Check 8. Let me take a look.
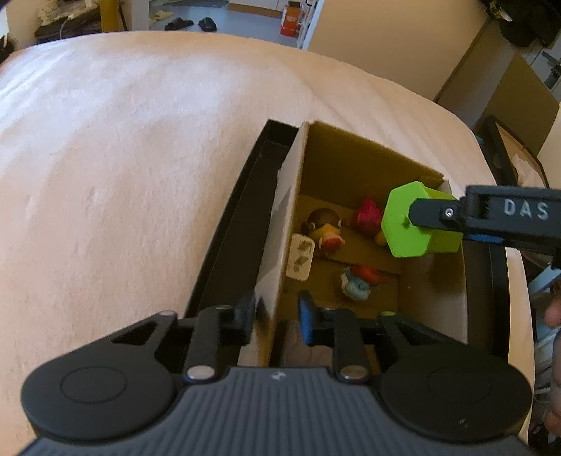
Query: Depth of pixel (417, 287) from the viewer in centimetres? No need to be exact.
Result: 22
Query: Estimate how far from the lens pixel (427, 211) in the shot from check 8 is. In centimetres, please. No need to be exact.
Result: 13
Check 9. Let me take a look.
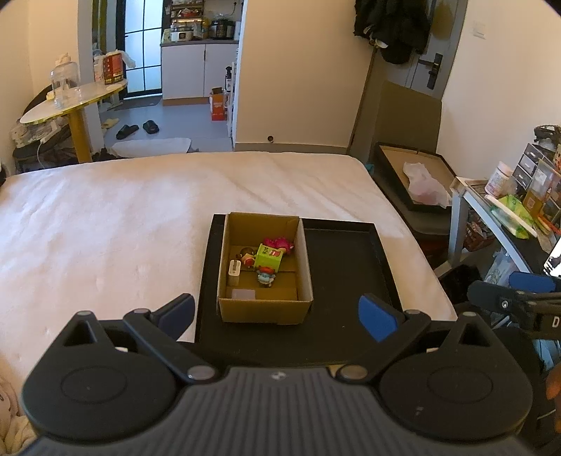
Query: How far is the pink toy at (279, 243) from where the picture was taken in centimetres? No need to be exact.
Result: 56
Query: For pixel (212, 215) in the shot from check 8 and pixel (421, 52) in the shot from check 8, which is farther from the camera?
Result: pixel (421, 52) in the shot from check 8
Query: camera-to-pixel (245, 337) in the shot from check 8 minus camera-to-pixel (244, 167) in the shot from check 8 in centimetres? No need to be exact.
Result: -16
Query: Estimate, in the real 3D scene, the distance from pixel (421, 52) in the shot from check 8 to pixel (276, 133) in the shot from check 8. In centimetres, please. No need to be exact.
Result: 154
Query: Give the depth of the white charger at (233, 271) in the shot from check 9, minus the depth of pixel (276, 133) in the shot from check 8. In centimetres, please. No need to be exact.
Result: 18
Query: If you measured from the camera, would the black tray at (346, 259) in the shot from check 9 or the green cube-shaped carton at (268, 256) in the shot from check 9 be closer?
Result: green cube-shaped carton
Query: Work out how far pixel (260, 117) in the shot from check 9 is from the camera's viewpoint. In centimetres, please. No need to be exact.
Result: 174
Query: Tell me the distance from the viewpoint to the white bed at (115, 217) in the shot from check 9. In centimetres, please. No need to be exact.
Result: 61
